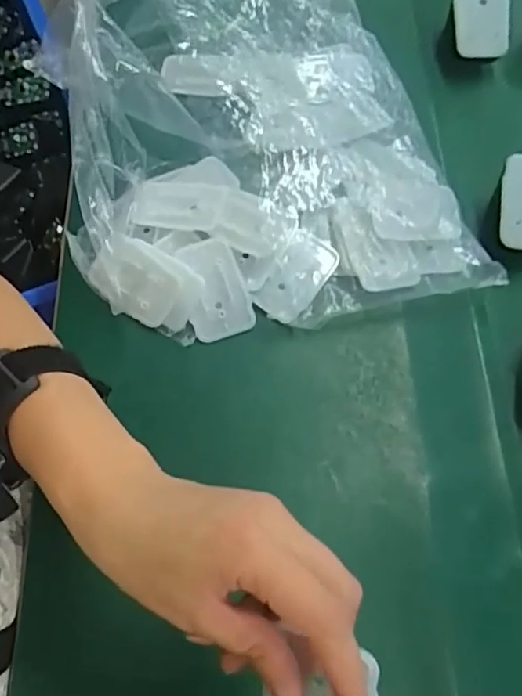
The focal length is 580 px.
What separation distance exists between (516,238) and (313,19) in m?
0.22

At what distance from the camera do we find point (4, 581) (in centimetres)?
31.8

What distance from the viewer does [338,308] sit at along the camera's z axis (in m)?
0.42

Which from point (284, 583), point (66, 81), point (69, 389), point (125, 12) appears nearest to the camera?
point (284, 583)

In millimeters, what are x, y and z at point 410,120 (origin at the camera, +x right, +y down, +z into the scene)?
(109, -174, 482)

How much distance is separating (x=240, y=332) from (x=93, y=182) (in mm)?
146

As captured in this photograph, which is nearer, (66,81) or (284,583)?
(284,583)

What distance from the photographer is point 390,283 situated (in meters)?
0.41

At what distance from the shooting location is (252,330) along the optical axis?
412 mm

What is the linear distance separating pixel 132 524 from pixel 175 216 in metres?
0.26

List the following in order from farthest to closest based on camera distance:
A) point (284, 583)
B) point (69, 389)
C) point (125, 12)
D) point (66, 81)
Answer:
point (66, 81)
point (125, 12)
point (69, 389)
point (284, 583)

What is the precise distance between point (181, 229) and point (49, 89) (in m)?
0.34

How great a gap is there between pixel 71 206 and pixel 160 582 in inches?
10.79

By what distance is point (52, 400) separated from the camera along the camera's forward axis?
27.0cm

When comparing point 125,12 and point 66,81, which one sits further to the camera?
point 66,81

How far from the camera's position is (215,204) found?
429 millimetres

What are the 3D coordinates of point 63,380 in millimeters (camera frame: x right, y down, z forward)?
(-102, 17, 283)

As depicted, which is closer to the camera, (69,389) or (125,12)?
(69,389)

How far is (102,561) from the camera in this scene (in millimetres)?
236

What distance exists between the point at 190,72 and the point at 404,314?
272 mm

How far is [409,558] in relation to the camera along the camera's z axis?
377 mm

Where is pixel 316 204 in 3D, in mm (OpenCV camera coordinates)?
(31, -90, 385)

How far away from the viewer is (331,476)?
0.38m
